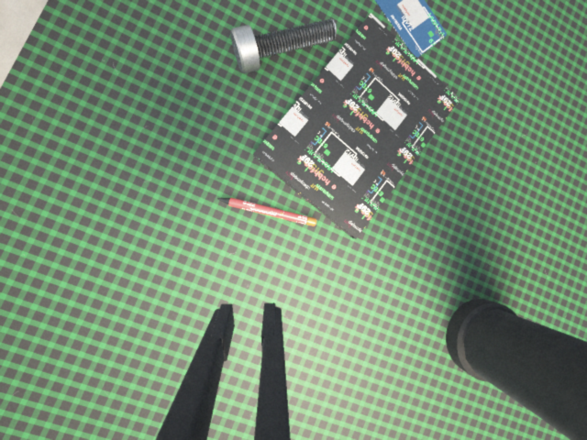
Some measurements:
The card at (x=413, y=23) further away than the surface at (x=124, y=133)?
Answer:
yes
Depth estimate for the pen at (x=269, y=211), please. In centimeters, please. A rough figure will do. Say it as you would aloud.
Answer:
twenty-six centimetres
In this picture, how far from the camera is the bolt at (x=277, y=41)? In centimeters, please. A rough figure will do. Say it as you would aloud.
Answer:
twenty-five centimetres
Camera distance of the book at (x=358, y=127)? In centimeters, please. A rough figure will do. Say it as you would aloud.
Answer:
twenty-eight centimetres
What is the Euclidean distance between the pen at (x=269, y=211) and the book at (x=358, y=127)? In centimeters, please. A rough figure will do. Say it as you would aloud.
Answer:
thirteen centimetres
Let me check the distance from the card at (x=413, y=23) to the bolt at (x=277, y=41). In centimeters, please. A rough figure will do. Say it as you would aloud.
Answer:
seventeen centimetres
